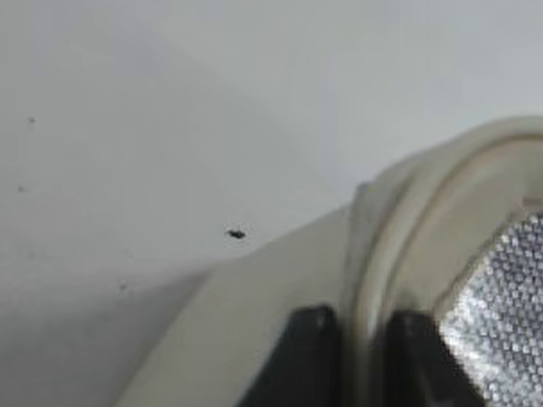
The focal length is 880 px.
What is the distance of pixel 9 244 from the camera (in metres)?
0.255

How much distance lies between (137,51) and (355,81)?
75 millimetres

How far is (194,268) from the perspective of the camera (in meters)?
0.268

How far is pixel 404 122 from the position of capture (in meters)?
0.303

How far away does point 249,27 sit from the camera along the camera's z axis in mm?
293

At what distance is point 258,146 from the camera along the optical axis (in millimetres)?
285

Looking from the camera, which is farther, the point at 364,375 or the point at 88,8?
the point at 88,8

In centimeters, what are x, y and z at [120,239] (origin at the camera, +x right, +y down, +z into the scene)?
(-4.4, 1.0, 26.5)

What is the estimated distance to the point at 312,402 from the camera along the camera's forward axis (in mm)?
93

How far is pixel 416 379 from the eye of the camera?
3.77 inches

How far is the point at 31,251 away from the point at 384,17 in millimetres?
145

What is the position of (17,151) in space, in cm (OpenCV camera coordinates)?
(-7.3, -1.5, 26.1)

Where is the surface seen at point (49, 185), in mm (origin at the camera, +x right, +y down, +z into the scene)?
(-64, -6, 262)

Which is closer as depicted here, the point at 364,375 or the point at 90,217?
the point at 364,375

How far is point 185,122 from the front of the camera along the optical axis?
279 mm

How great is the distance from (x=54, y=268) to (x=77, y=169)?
3.0cm

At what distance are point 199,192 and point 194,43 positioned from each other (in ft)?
0.163

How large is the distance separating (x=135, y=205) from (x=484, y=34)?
0.482 ft

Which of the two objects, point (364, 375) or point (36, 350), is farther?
point (36, 350)

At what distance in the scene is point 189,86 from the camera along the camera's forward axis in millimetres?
282
